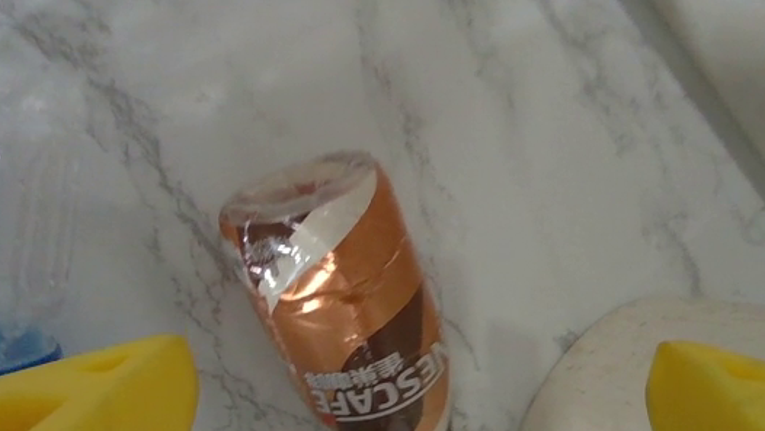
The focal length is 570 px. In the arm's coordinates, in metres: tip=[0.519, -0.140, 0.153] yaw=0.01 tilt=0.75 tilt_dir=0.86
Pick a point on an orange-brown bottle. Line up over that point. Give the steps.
Orange-brown bottle: pixel (346, 325)
Spot straight below the gripper: (267, 291)
Gap right in the picture ≈ 0.021 m
Gap up in the picture ≈ -0.009 m
Picture right, in the arm's axes = (cos(yaw), sin(yaw)) = (cos(0.01), sin(0.01)) = (1.000, 0.010)
Picture up, in the arm's axes = (-sin(yaw), cos(yaw)) = (-0.010, 1.000)
Move = gap right · picture right + gap up · picture up = 0.021 · (1.000, 0.010) + (-0.009) · (-0.010, 1.000) = (0.021, -0.009) m
Goal = tip + move = (0.519, -0.140) + (0.021, -0.009) = (0.540, -0.149) m
Length of the move = √(0.021² + (-0.009)²) = 0.023 m
Lined up before the move (within 0.02 m)? 0.023 ≥ 0.02, so no
